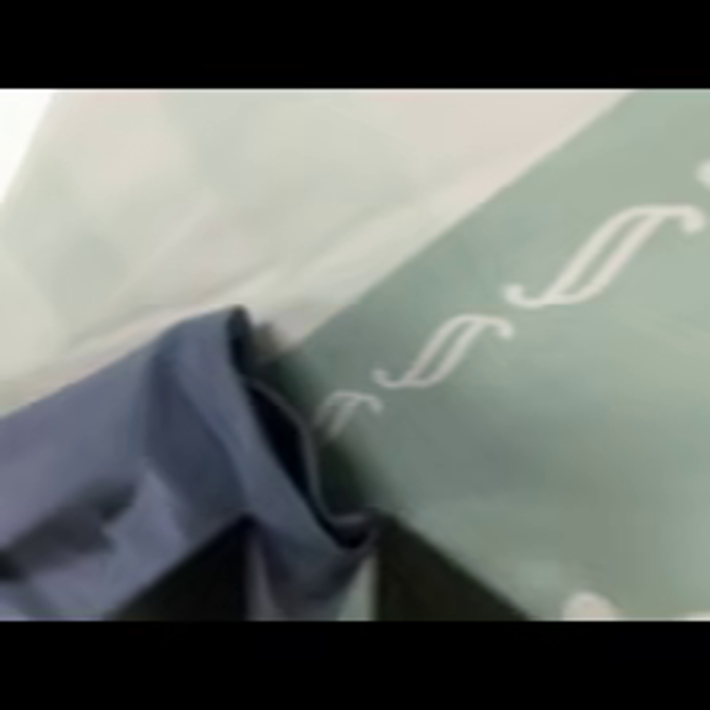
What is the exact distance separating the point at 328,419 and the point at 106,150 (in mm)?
90

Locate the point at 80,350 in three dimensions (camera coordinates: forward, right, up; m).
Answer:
(0.233, -0.073, 0.014)

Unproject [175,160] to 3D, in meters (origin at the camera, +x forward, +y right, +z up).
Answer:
(0.177, -0.032, 0.057)

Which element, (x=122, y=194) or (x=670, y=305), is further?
(x=122, y=194)

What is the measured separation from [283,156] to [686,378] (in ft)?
0.306

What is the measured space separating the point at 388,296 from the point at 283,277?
0.028 m

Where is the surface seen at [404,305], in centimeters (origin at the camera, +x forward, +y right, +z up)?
(16.0, 2.1, 2.0)

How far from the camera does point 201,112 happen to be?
6.55 inches

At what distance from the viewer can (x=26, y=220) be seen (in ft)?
0.716

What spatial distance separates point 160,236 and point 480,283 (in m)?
0.088

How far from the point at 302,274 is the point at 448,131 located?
0.163ft

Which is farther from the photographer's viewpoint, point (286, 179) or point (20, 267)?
point (20, 267)

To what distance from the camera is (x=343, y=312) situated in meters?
0.170

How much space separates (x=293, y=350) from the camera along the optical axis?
18.3cm

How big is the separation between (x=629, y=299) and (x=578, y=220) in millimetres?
17

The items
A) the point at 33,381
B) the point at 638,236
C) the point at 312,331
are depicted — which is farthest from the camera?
the point at 33,381

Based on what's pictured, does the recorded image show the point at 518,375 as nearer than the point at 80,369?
Yes

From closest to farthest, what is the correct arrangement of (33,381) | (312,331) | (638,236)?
(638,236) → (312,331) → (33,381)

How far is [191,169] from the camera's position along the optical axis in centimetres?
17.5

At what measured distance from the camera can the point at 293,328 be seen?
0.180 meters

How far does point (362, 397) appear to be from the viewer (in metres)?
0.178

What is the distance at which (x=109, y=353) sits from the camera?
0.737ft

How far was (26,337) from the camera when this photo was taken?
246 mm
